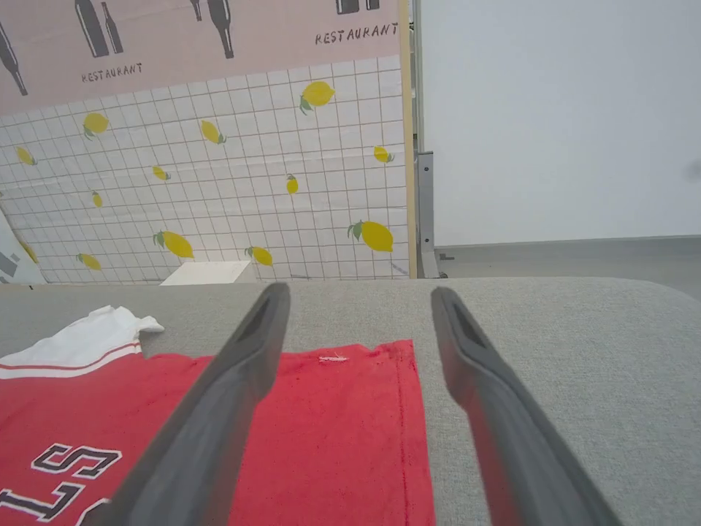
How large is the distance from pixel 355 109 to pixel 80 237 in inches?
37.33

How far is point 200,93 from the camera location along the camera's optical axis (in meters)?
0.844

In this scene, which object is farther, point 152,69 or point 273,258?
point 273,258

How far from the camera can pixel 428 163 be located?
0.954 meters

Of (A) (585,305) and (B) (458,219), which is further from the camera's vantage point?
(B) (458,219)

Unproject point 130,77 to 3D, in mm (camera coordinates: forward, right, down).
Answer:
(847, -527, -447)

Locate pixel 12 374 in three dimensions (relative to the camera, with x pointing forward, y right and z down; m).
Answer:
(0.356, -0.347, 0.115)

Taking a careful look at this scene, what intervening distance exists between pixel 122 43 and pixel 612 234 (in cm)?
137.5

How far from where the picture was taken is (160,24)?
781 mm

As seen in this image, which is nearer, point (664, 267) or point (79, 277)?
point (664, 267)

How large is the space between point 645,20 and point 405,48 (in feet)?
1.853

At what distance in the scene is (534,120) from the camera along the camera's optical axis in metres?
0.921

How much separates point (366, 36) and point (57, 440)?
0.819 metres

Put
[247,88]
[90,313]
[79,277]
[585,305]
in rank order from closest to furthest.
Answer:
[585,305], [90,313], [247,88], [79,277]

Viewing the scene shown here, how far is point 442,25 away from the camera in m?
0.850

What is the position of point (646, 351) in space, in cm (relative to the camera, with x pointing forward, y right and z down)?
(30.9, 25.7, 7.7)

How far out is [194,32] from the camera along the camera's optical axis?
783mm

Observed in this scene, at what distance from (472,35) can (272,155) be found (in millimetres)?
559

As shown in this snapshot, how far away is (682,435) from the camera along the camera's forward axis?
9.36 inches

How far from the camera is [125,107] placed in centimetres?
88.4

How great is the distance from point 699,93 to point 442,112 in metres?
0.610

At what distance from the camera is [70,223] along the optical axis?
3.586 ft

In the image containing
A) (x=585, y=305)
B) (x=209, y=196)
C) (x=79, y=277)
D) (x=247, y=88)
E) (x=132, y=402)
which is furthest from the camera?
(x=79, y=277)
